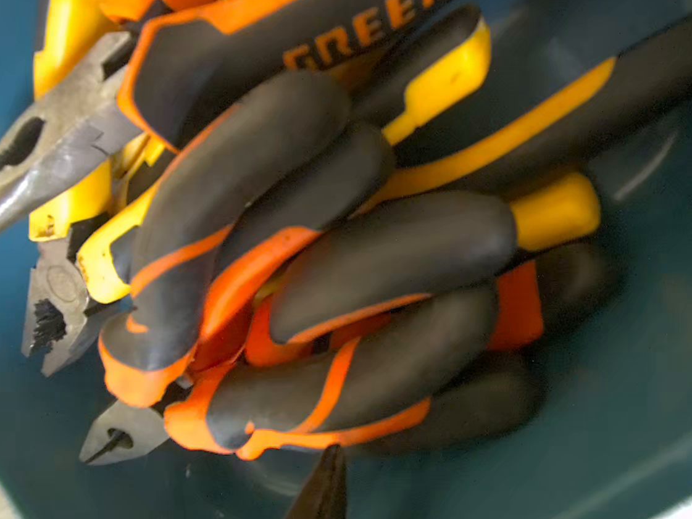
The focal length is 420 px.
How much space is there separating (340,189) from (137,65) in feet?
0.122

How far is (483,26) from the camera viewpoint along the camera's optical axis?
6.4cm

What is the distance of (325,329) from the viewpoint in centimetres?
8.5

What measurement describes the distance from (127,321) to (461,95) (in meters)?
0.081

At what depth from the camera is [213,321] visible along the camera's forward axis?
0.096 m

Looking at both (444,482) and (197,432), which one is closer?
(444,482)

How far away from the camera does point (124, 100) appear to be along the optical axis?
0.240 ft

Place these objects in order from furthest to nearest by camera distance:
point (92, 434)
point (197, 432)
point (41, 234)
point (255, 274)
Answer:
point (92, 434), point (41, 234), point (197, 432), point (255, 274)

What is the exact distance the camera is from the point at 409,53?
6.9 centimetres

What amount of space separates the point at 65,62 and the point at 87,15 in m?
0.011

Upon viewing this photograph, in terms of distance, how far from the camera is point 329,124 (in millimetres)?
64

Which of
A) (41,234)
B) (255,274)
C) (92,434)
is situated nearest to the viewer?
(255,274)

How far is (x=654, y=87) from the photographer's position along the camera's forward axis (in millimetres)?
66

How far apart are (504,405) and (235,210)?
5.8 centimetres

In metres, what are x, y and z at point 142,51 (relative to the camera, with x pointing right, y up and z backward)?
(-0.032, 0.031, -0.070)

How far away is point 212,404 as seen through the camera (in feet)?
0.339

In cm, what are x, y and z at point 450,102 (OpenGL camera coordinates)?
(1.9, 2.6, -7.0)

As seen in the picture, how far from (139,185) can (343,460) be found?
0.086 metres

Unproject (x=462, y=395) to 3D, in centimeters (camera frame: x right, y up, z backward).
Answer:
(2.3, -2.4, -7.9)

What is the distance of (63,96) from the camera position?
0.096 m

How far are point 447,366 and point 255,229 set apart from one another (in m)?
0.042

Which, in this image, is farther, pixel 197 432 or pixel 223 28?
pixel 197 432

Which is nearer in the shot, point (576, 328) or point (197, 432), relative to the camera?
point (576, 328)
